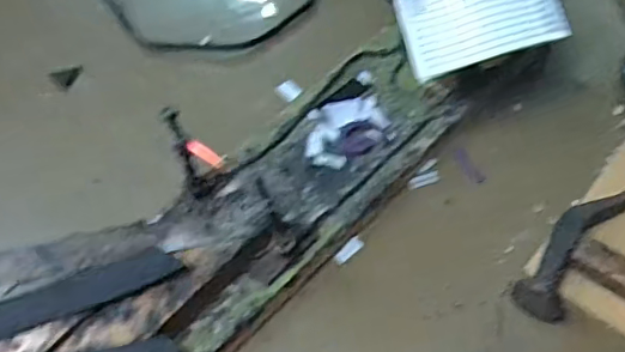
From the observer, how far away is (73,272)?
0.42 meters

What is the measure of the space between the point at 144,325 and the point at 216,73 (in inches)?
9.91

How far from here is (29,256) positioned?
1.431 ft

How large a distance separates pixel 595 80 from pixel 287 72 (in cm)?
24.7

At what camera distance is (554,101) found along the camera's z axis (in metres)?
0.51

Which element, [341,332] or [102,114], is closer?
[341,332]

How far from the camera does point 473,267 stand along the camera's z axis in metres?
0.43

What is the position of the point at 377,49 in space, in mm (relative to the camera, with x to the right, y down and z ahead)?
(53, -101, 548)

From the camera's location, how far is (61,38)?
2.067 ft

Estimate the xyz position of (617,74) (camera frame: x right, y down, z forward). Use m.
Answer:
(0.240, -0.080, 0.515)

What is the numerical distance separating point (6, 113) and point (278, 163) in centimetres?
24.8

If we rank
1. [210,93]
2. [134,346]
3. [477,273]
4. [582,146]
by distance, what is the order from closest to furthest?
[134,346]
[477,273]
[582,146]
[210,93]

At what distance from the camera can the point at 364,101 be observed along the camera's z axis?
0.51 m

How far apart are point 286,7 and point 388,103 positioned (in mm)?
167

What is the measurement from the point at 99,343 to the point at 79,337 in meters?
0.01

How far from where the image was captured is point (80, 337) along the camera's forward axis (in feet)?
1.30

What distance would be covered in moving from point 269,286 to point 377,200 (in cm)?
9.7

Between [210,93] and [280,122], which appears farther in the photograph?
[210,93]

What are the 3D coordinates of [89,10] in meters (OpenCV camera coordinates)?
(-0.200, -0.149, 0.652)

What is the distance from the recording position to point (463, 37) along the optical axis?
1.426 feet

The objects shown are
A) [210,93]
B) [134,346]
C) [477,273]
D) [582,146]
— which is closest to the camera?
[134,346]

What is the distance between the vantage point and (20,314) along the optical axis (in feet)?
1.33

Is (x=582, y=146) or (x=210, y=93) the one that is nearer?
(x=582, y=146)
